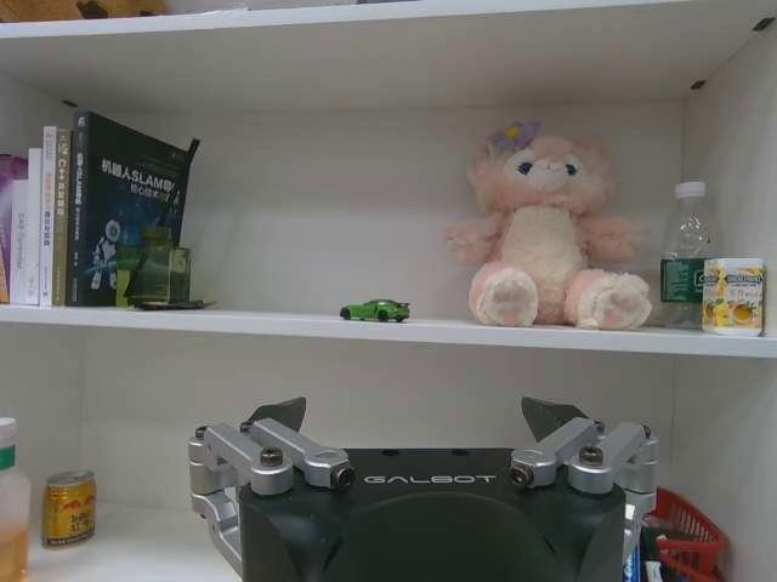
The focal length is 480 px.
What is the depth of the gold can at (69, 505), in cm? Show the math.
True size: about 9.6 cm
Opposite edges: (69, 472), (69, 543)
Size in the image = 543 - 472 = 71 px
Distance from the camera = focal length * true size / size in the image = 480 * 9.6 / 71 = 64.9 cm
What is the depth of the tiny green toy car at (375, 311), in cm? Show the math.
True size: about 8.0 cm
Opposite edges: (340, 311), (409, 311)
Size in the image = 409 - 340 = 69 px
Distance from the camera = focal length * true size / size in the image = 480 * 8.0 / 69 = 55.7 cm
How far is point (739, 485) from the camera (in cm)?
51.4
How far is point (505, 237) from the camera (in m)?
0.598
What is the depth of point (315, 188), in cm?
75.8
